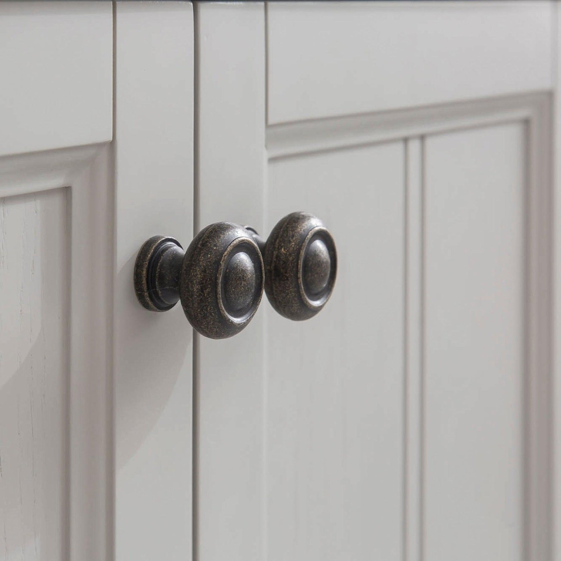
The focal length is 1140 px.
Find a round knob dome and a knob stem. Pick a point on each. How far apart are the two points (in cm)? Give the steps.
Round knob dome: pixel (221, 280), depth ≈ 32.5 cm
Knob stem: pixel (158, 273), depth ≈ 34.0 cm
Offset in the image plane ≈ 2.0 cm
Depth offset = 34.0 - 32.5 = 1.5 cm
Distance = sqrt(offset in the image plane^2 + depth offset^2) = sqrt(2.0^2 + 1.5^2) = 2.5 cm
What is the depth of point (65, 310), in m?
0.326
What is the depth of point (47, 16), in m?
0.307
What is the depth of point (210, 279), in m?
0.324
